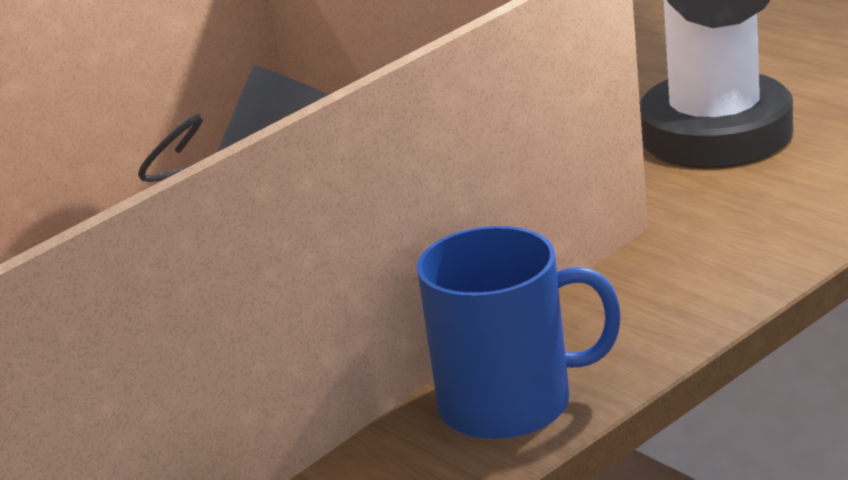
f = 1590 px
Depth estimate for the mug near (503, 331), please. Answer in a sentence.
Along the camera's viewing axis, the mug near (503, 331) is 37.5 inches out.
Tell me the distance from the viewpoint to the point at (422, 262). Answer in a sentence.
In this image, the depth of the point at (422, 262) is roughly 38.8 inches.
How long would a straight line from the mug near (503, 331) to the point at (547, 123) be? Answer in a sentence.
The vector from the mug near (503, 331) to the point at (547, 123) has a length of 7.4 inches.
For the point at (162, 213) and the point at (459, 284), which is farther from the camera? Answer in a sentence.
From the camera's viewpoint, the farther of the point at (162, 213) and the point at (459, 284) is the point at (459, 284).
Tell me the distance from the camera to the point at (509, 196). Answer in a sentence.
The distance from the camera to the point at (509, 196) is 42.1 inches.
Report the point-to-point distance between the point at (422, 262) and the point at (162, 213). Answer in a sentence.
The straight-line distance between the point at (422, 262) and the point at (162, 213) is 7.6 inches.
